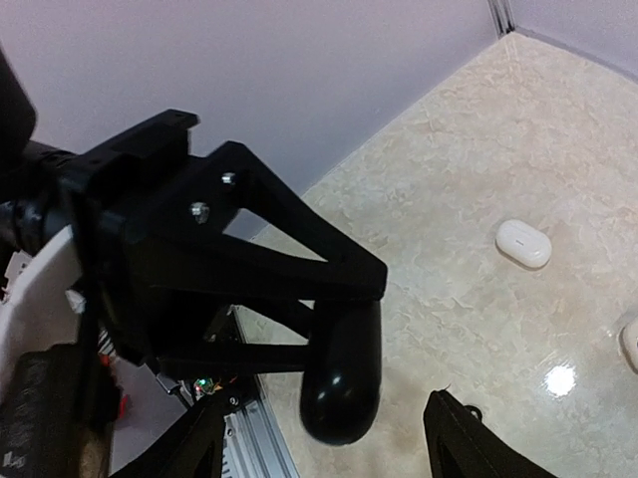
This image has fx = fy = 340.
Of point <61, 298> and point <597, 167>, the one in front from the camera's view is point <61, 298>.
Of point <105, 454> and point <398, 28>, the one in front from the camera's view is point <105, 454>.
Of point <476, 330> and point <478, 426>, the one in front from the camera's view is point <478, 426>.
A straight line from point <105, 454> to point <476, 330> would be thirty-three centimetres long.
The camera sees point <446, 25> at a depth of fifty-one centimetres.
